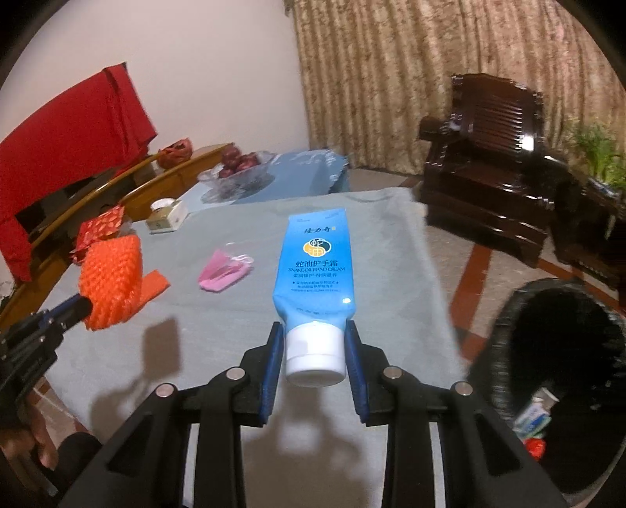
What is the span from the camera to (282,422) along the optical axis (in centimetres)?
20.6

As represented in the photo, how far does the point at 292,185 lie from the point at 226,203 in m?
0.210

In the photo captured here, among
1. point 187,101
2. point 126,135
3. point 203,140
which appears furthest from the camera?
point 203,140

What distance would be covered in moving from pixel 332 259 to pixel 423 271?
0.210 metres

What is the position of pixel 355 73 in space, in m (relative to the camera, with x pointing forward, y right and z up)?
(1.672, 0.392, 1.792)

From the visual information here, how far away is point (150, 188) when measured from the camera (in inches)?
42.90

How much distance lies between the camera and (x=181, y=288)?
0.400m

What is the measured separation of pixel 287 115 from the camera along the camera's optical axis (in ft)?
7.010

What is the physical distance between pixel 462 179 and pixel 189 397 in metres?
1.341

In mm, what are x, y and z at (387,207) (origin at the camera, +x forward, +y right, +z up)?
(457, 148, 118)

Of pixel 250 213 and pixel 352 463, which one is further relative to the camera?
pixel 250 213

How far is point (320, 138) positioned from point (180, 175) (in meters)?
1.704

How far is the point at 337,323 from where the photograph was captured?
0.385 ft

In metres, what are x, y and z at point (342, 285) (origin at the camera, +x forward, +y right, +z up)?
(0.135, 0.017, -0.011)

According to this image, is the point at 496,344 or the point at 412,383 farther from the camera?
the point at 496,344

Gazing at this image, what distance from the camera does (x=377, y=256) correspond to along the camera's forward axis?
1.230 feet

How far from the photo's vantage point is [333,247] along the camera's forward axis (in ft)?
0.517

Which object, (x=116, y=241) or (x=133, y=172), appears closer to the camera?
(x=116, y=241)

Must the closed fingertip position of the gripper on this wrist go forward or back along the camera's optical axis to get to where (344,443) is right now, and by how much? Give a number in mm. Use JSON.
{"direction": "forward", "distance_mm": 50}

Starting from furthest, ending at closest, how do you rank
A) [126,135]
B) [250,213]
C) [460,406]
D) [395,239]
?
[126,135]
[250,213]
[395,239]
[460,406]

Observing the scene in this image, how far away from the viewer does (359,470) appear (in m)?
0.155

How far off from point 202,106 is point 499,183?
2.110 metres

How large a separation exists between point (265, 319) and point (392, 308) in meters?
0.169

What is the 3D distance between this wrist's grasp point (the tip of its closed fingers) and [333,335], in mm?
20

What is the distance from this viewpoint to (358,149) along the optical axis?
2.185 metres

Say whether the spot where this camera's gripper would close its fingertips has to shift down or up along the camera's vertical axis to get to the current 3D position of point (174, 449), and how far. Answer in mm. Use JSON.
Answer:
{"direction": "down", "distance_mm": 18}

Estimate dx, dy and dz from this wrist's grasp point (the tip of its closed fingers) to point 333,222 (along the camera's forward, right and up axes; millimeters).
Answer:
(47, 14, 69)
